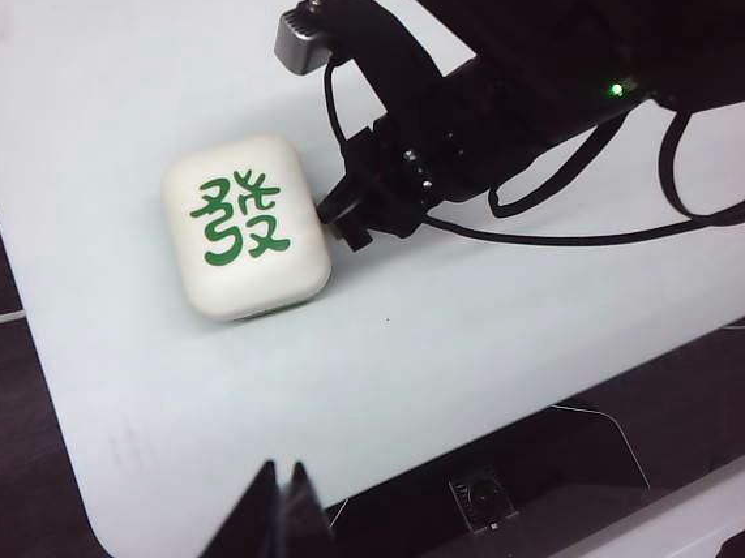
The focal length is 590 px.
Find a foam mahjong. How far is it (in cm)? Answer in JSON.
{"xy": [248, 231], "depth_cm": 33.8}
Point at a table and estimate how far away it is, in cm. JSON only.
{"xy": [106, 74], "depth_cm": 42.2}
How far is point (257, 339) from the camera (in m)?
0.385
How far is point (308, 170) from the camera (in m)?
0.419
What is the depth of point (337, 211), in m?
0.342
